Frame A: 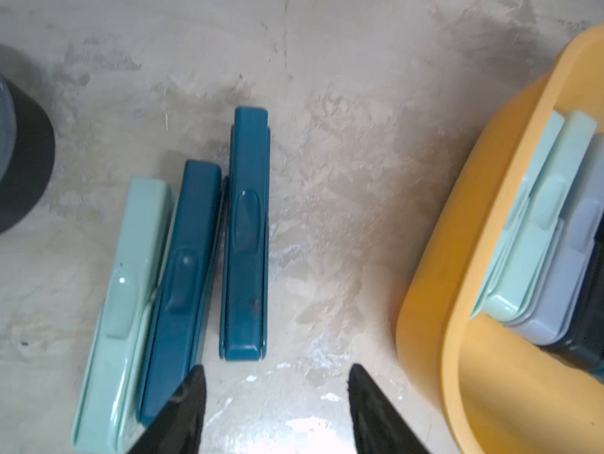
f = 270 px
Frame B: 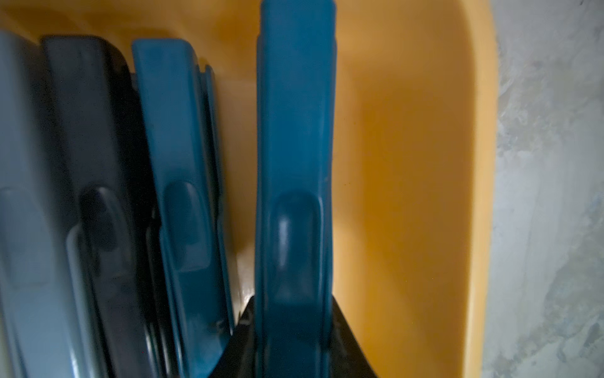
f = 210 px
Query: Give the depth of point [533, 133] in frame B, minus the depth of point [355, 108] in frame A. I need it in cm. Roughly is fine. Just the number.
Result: -6
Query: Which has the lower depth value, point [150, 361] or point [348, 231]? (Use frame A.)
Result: point [150, 361]
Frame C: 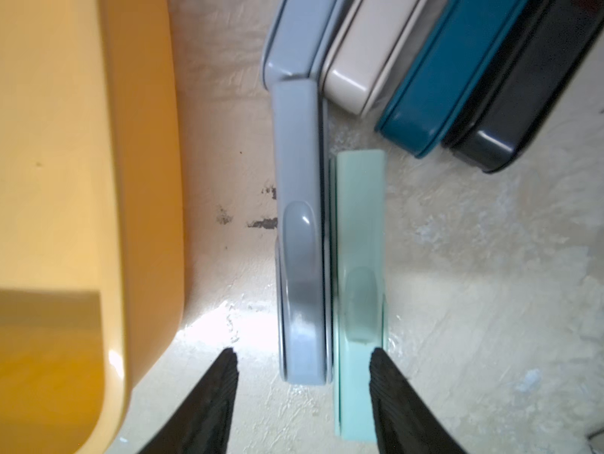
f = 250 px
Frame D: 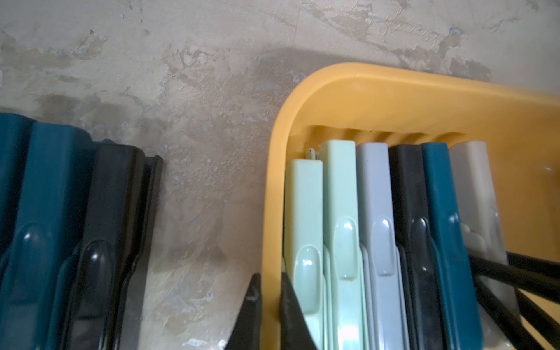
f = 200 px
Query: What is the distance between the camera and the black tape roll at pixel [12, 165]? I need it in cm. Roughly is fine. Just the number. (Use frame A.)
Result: 14
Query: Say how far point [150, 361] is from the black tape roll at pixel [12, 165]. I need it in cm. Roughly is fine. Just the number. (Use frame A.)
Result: 13
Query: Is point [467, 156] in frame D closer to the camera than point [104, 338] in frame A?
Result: No
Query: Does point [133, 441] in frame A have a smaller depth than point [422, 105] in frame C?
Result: No
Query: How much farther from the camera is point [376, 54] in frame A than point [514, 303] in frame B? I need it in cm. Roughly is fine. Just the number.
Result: 6
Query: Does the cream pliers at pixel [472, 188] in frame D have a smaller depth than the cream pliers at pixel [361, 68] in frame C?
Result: No
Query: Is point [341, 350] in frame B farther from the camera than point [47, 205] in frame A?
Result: No
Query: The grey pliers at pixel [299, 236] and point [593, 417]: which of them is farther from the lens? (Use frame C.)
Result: point [593, 417]
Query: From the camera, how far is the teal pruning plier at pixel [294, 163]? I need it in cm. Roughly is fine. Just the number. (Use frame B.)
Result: 6
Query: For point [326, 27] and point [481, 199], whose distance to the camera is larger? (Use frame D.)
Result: point [326, 27]
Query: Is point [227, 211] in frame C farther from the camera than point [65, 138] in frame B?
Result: Yes
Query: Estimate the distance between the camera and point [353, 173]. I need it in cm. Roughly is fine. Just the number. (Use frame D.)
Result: 13
